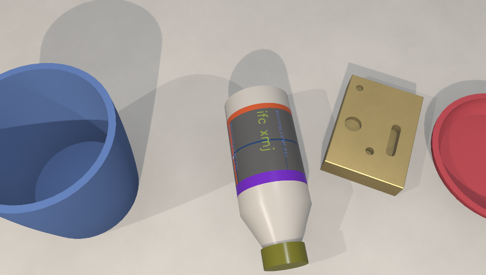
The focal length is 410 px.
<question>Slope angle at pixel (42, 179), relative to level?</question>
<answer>Approx. 0 deg.</answer>
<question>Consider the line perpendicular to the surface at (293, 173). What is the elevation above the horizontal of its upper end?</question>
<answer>Approx. 59 deg.</answer>
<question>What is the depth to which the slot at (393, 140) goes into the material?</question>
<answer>Approx. 0.01 m.</answer>
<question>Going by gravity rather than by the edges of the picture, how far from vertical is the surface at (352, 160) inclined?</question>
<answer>Approx. 90 deg.</answer>
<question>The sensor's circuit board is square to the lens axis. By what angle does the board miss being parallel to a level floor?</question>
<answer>Approx. 26 deg.</answer>
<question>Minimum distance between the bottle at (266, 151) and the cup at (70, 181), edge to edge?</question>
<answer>Approx. 0.07 m.</answer>
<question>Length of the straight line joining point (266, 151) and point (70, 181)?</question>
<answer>Approx. 0.15 m.</answer>
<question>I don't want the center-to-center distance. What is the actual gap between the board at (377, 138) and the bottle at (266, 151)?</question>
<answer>Approx. 0.02 m.</answer>
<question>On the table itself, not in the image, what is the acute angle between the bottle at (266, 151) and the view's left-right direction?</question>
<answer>Approx. 82 deg.</answer>
